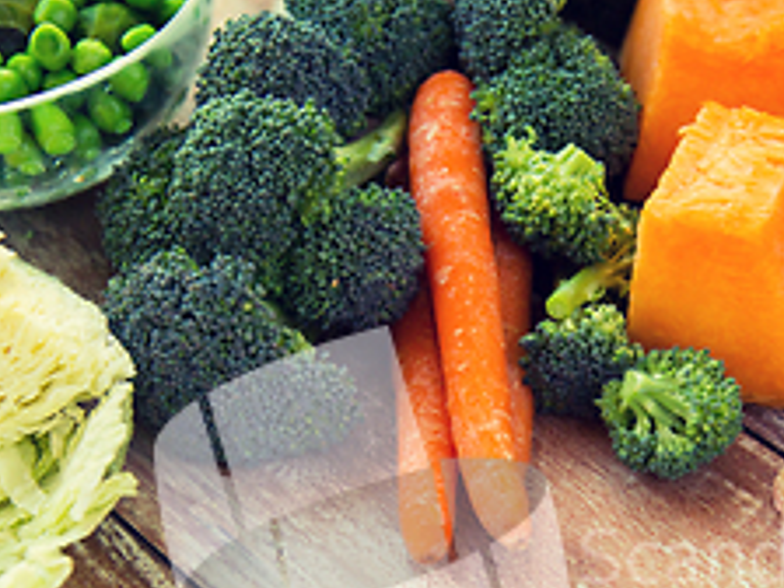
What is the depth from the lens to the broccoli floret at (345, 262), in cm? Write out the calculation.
Edge pixels: (353, 188), (352, 333)
Actual span parallel to the image plane ≈ 3.6 cm
Apparent span = √((353 − 352)² + (333 − 188)²) = 145 px
Focal length ≈ 2200 px
Distance = focal length × actual span ÷ apparent span = 2200 × 3.6 ÷ 145 = 54.6 cm
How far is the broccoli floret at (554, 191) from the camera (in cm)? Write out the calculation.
Edge pixels: (496, 209), (635, 209)
Actual span parallel to the image plane ≈ 3.5 cm
Apparent span = 635 − 496 = 139 px
Distance = focal length × actual span ÷ apparent span = 2200 × 3.5 ÷ 139 = 55.4 cm
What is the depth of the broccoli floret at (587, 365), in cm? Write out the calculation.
Edge pixels: (521, 354), (641, 354)
Actual span parallel to the image plane ≈ 3.0 cm
Apparent span = 641 − 521 = 120 px
Distance = focal length × actual span ÷ apparent span = 2200 × 3.0 ÷ 120 = 55.0 cm
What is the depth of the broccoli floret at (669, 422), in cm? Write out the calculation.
Edge pixels: (596, 404), (743, 404)
Actual span parallel to the image plane ≈ 3.5 cm
Apparent span = 743 − 596 = 147 px
Distance = focal length × actual span ÷ apparent span = 2200 × 3.5 ÷ 147 = 52.4 cm
